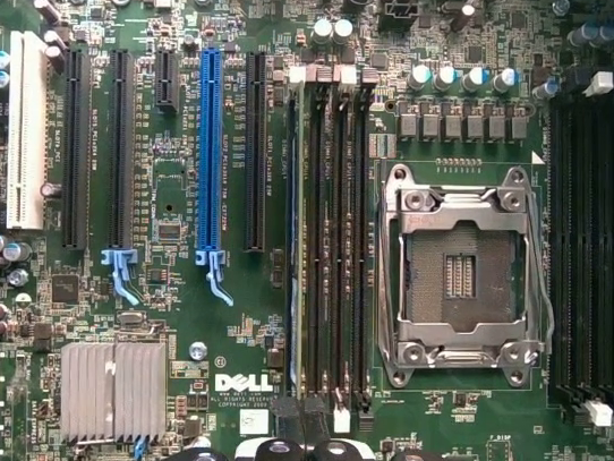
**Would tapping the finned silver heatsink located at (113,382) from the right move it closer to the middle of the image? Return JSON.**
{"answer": "no"}

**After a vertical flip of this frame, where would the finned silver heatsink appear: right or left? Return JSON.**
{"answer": "left"}

